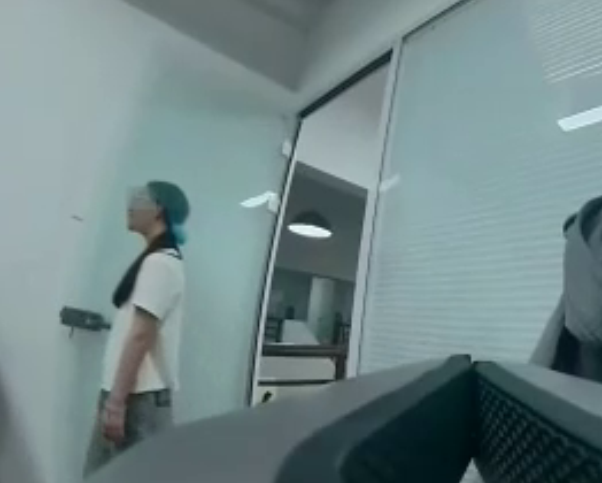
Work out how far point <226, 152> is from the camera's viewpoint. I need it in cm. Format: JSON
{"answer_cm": 208}
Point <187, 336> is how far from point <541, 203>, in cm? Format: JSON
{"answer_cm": 176}
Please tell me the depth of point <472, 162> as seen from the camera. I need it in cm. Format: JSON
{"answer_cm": 89}
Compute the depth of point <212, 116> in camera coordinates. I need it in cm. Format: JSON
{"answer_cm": 206}
